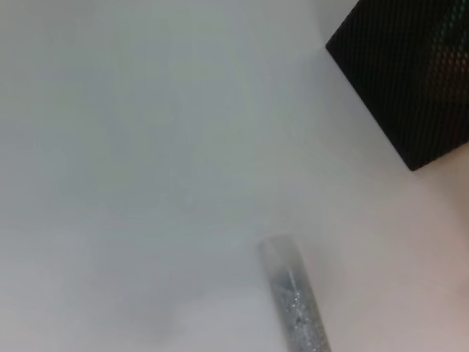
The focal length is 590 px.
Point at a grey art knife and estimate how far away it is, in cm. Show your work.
Position in the image: (297, 307)
Endpoints: (276, 309), (314, 297)
Apparent span = √((314 − 276)² + (309 − 297)²) = 40 px
Real span ≈ 1.6 cm
Distance from the camera = focal length × real span / apparent span = 590 × 1.6 / 40 = 23.6 cm
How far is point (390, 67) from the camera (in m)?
0.248
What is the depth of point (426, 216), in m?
0.264
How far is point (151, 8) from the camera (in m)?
0.286
